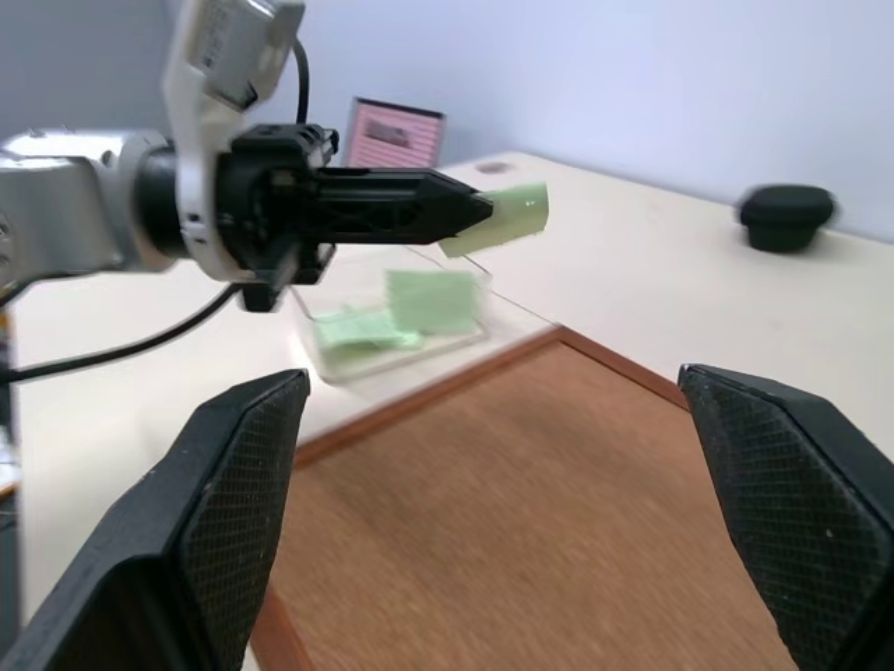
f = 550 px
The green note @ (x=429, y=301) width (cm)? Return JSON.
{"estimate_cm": 7.1}

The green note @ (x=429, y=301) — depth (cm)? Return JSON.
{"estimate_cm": 43.5}

